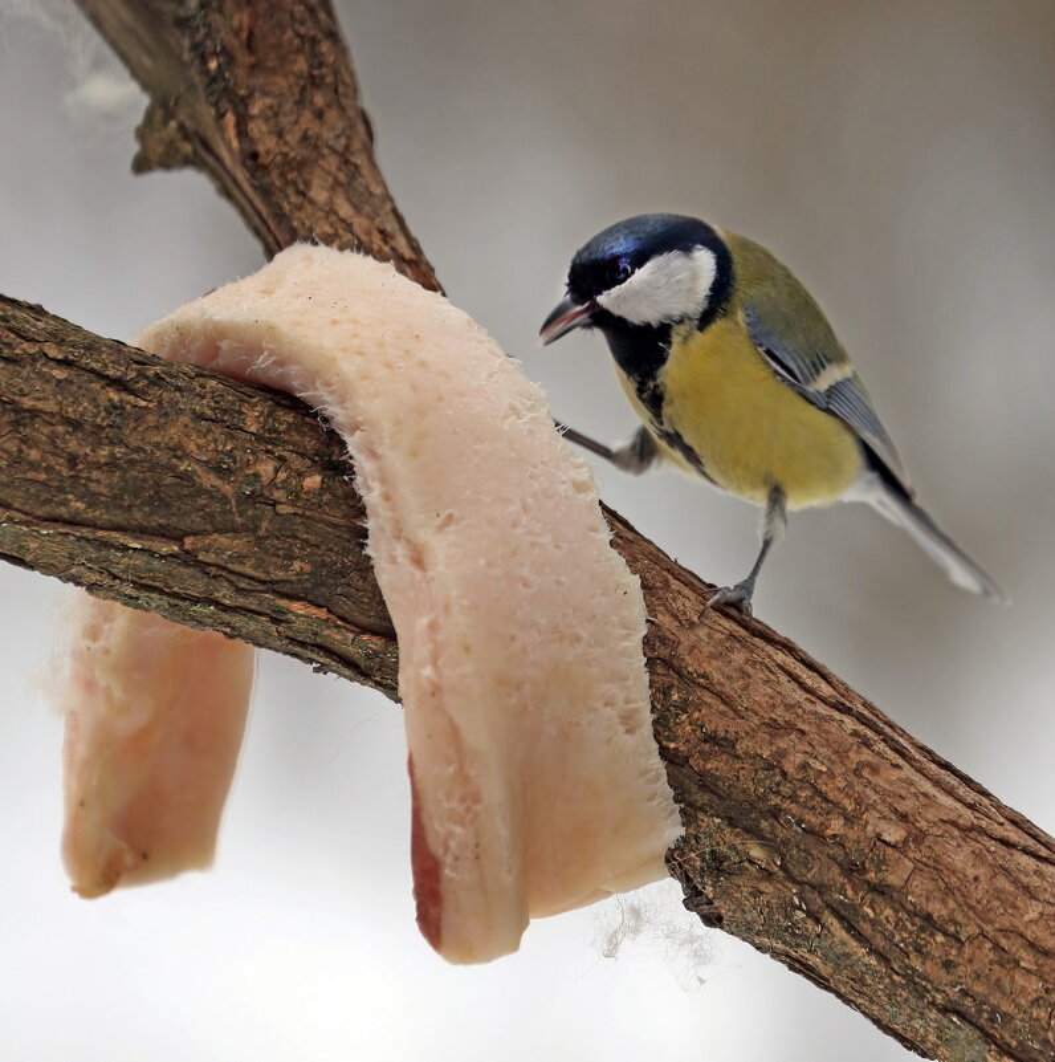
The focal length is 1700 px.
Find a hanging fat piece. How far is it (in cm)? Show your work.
Location: (472, 590)
Edges: (329, 251), (594, 898)
Apparent size = sqrt((594 - 329)^2 + (898 - 251)^2) = 699 px
Physical size ≈ 11.8 cm
Depth = focal length * physical size / apparent size = 1700 * 11.8 / 699 = 28.7 cm
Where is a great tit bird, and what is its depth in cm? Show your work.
Location: (738, 381)
Edges: (591, 241), (1005, 599)
Apparent size = sqrt((1005 - 591)^2 + (599 - 241)^2) = 547 px
Physical size ≈ 12.3 cm
Depth = focal length * physical size / apparent size = 1700 * 12.3 / 547 = 38.2 cm
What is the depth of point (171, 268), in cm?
47.5
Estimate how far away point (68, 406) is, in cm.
28.1
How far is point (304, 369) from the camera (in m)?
0.292
